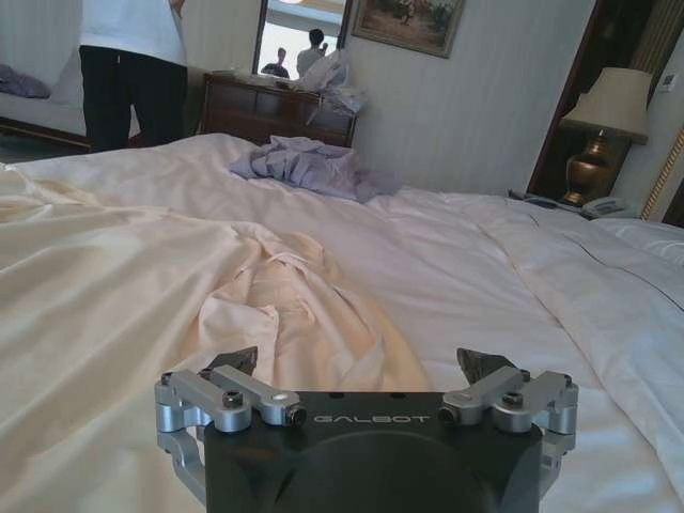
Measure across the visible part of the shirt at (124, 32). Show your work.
Physical span: about 33.5 cm
Edge pixels: (81, 32), (181, 32)
Apparent span = 181 - 81 = 100 px
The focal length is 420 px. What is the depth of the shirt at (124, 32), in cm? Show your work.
Depth = focal length * physical span / apparent span = 420 * 33.5 / 100 = 140.7 cm
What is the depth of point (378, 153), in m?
3.602
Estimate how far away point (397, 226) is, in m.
1.035
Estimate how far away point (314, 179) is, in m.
1.215
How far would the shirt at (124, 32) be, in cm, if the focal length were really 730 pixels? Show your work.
Depth = focal length * physical span / apparent span = 730 * 33.5 / 100 = 244.6 cm
